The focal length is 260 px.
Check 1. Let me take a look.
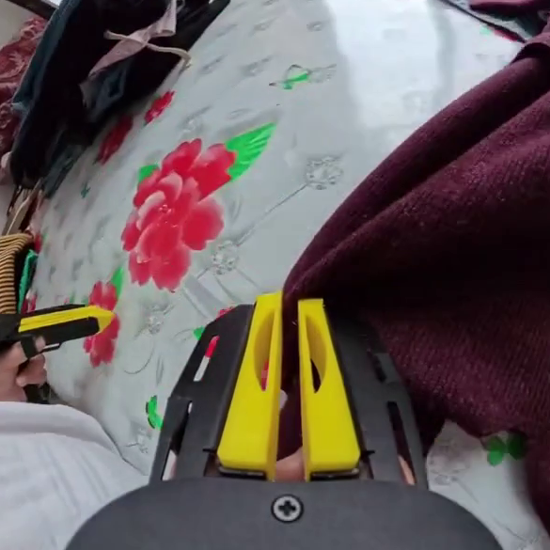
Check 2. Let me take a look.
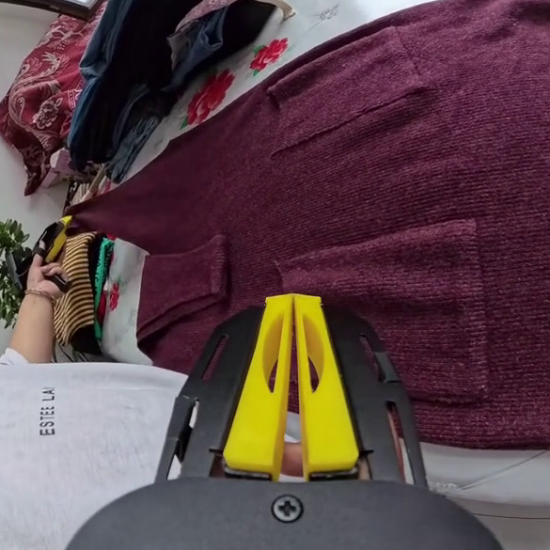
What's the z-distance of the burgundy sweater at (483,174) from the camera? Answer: ~16.9 cm
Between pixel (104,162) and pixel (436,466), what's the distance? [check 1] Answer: ~75.2 cm
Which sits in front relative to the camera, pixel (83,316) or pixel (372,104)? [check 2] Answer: Pixel (372,104)
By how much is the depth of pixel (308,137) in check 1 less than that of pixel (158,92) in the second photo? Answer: 31.1 cm
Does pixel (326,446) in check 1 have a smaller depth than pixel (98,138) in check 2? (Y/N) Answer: Y
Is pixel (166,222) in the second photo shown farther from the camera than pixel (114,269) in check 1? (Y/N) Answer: Y
